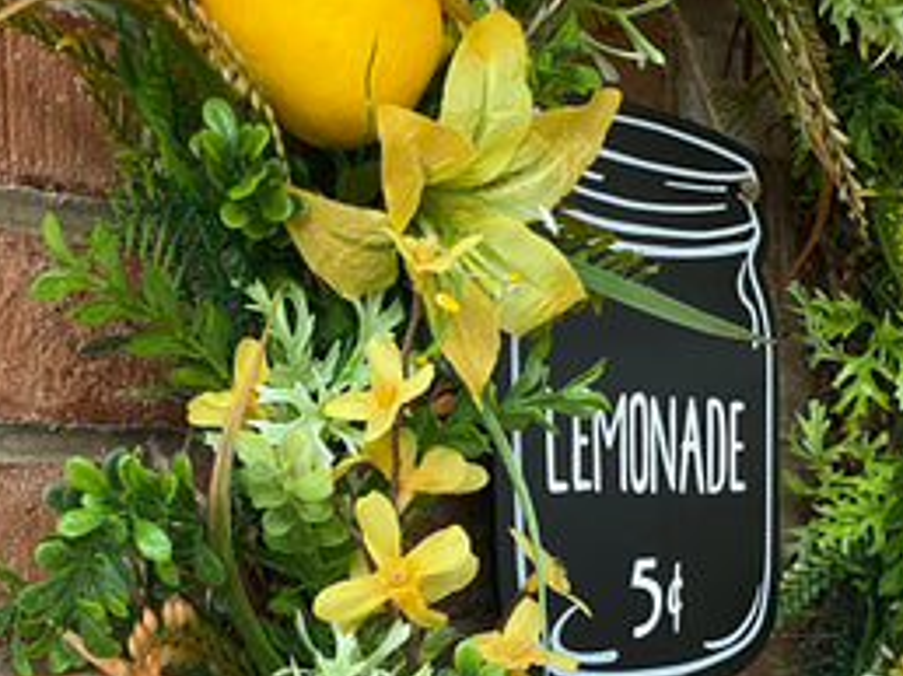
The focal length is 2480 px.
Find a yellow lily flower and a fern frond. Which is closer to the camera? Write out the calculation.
Yellow lily flower: pixel (467, 204), depth ≈ 68.7 cm
Fern frond: pixel (789, 47), depth ≈ 80.4 cm
Compare the depths: 68.7 < 80.4
Answer: yellow lily flower
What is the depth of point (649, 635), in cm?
84.8
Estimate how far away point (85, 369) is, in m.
0.72
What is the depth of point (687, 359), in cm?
86.7
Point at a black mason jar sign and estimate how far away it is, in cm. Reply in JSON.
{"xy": [659, 436], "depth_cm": 85.0}
